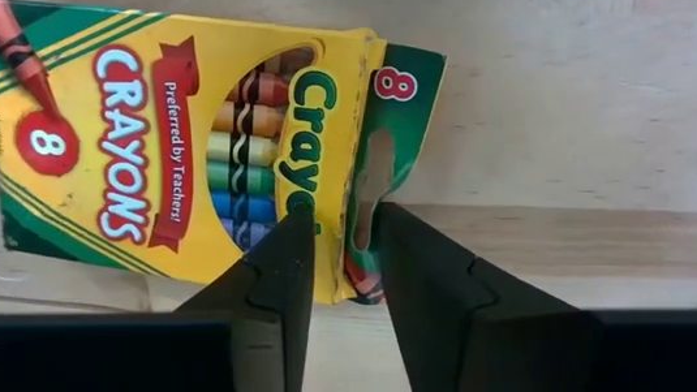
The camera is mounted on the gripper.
[INFO] the flat yellow cardboard crayon box at (181, 137) L/R of the jaws: Left.
[INFO] hand-cam up/down offset from the gripper axis to the flat yellow cardboard crayon box at (181, 137): Up by 2cm.
